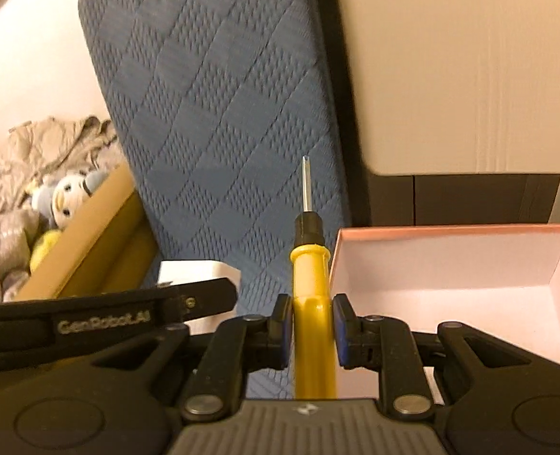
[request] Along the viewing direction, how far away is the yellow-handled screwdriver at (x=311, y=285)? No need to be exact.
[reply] 14 cm
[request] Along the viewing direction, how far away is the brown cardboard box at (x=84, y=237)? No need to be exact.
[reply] 47 cm
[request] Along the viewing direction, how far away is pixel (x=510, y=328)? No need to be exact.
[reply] 34 cm
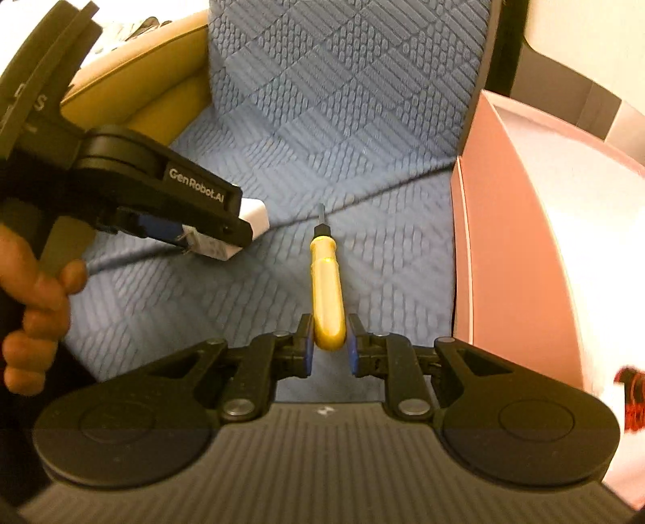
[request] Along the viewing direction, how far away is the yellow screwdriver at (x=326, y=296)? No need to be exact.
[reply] 14 cm
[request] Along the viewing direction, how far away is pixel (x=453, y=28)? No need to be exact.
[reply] 21 cm
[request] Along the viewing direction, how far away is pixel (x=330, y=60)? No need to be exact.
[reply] 27 cm
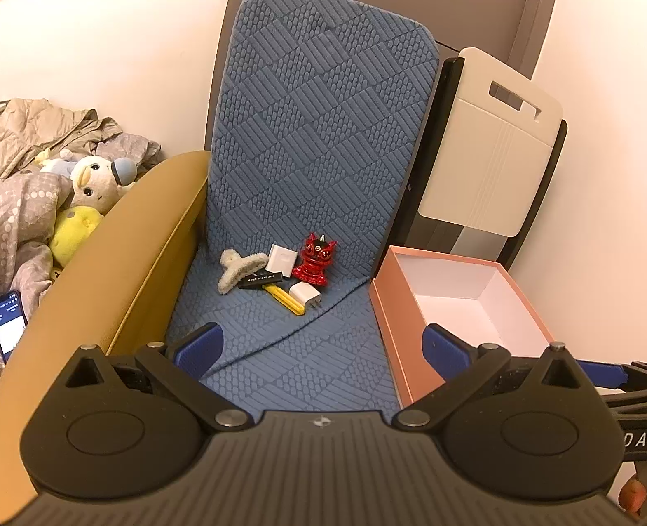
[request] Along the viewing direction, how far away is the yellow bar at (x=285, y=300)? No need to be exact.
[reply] 59 cm
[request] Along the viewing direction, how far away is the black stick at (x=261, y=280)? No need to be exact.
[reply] 60 cm
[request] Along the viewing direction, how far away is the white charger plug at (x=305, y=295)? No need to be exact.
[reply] 59 cm
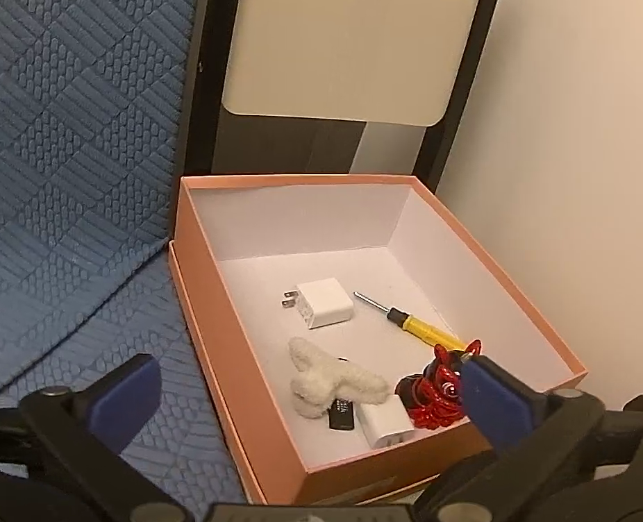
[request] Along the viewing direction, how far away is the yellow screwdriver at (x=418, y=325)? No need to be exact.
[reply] 61 cm
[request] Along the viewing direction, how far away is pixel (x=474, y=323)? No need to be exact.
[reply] 59 cm
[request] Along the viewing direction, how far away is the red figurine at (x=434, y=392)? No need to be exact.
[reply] 51 cm
